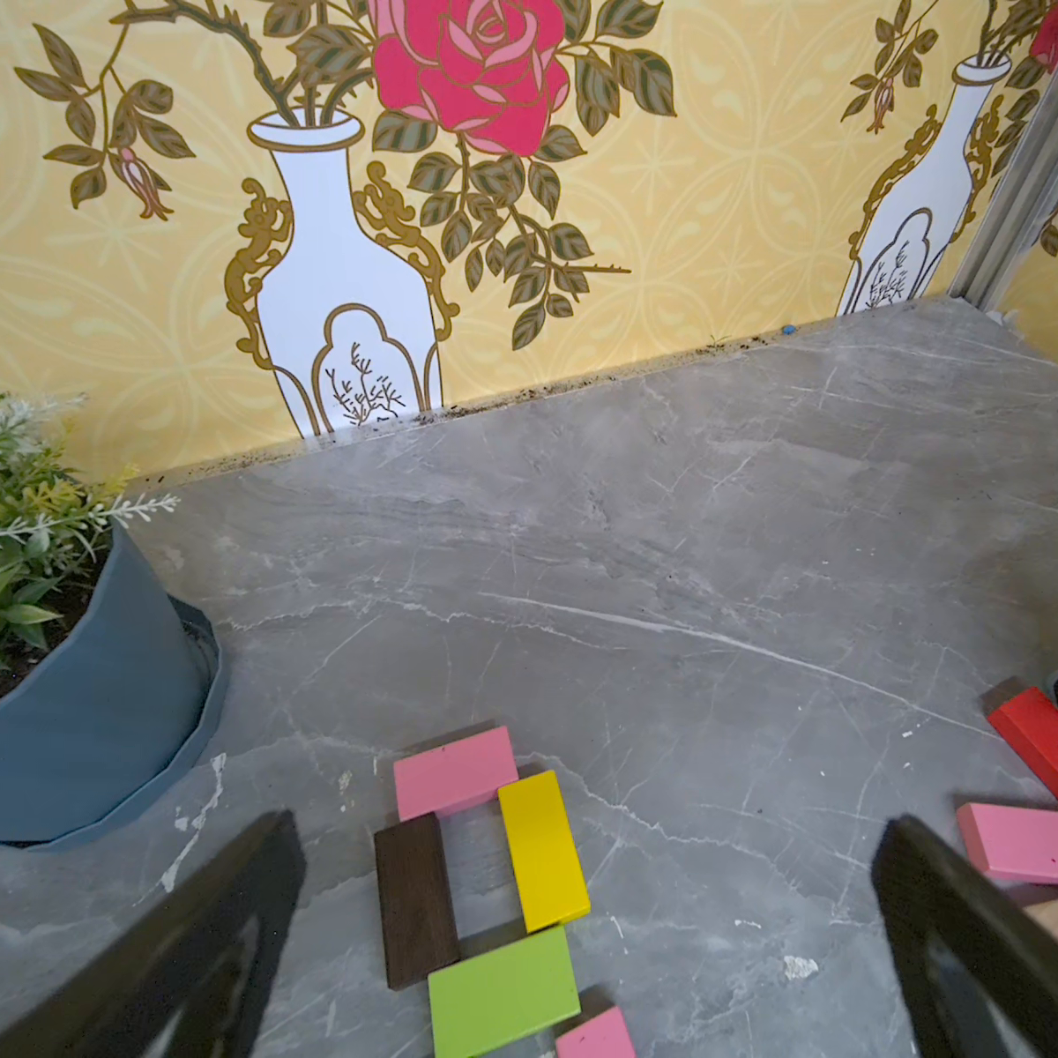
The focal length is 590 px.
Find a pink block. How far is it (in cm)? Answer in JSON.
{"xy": [1022, 843], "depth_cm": 28.3}
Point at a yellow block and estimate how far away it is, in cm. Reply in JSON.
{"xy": [533, 809], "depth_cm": 29.0}
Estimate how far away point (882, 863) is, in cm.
9.4
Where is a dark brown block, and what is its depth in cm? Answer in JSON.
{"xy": [416, 905], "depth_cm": 26.4}
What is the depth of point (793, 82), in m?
0.460
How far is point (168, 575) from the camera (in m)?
0.387
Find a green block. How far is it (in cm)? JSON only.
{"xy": [504, 994], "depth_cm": 24.6}
